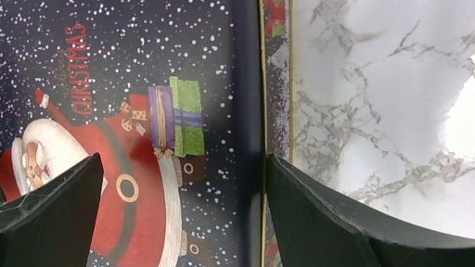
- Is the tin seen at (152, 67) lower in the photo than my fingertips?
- no
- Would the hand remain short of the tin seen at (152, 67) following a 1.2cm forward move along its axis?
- yes
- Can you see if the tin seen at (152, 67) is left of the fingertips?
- yes
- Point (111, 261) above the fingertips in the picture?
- no
